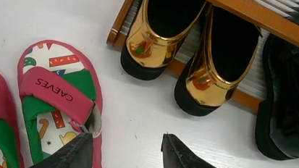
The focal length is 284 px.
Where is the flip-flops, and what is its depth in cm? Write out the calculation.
Position in the image: (53, 93)
Edge pixels: (28, 138), (101, 125)
Size in the image = √((101 − 28)² + (138 − 125)²) = 74 px
Actual size ≈ 8.9 cm
Distance from the camera = focal length × actual size / size in the image = 284 × 8.9 / 74 = 34.2 cm
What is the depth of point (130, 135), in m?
0.427
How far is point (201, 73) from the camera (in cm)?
35.5
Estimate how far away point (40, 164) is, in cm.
10.0
